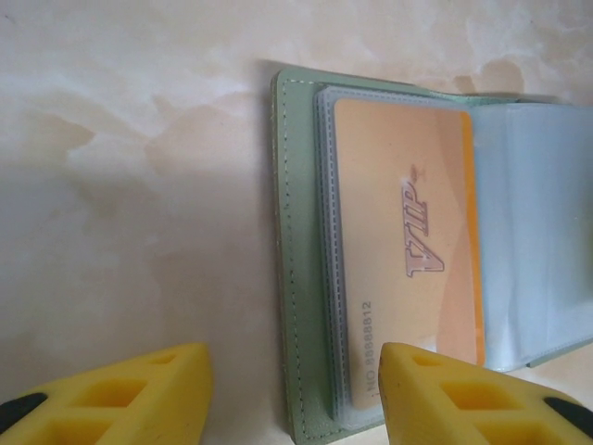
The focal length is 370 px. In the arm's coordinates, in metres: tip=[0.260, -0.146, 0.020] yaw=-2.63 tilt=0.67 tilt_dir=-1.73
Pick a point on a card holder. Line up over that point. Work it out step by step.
Card holder: pixel (298, 241)
Spot straight below the gripper: (285, 353)
Gap right in the image ≈ 0.004 m
Gap up in the image ≈ 0.030 m
Image right, in the arm's axes = (cos(yaw), sin(yaw)) = (cos(-2.63), sin(-2.63)) = (-0.872, -0.490)
Image up, in the arm's axes = (-sin(yaw), cos(yaw)) = (0.490, -0.872)
Move = gap right * image right + gap up * image up = 0.004 * (-0.872, -0.490) + 0.030 * (0.490, -0.872) = (0.011, -0.028) m
New position = tip + move = (0.260, -0.146) + (0.011, -0.028) = (0.271, -0.174) m
Length of the move = sqrt(0.011^2 + (-0.028)^2) = 0.030 m
Lined up before the move (within 0.02 m)? 0.030 >= 0.02, so no
